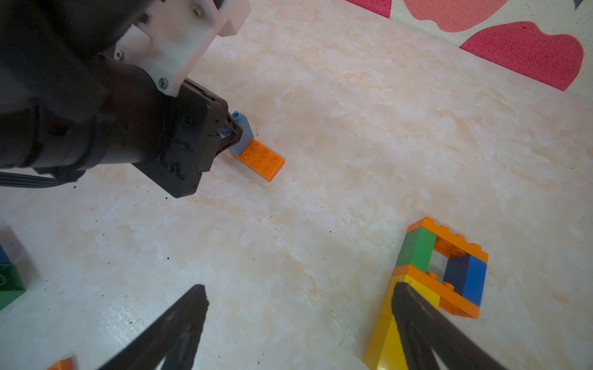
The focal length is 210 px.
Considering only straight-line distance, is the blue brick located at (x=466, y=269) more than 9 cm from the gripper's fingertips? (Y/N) Y.
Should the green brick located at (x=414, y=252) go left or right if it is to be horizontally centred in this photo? left
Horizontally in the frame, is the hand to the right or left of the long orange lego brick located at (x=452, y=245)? left
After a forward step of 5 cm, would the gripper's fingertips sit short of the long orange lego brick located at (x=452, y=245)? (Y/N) Y.
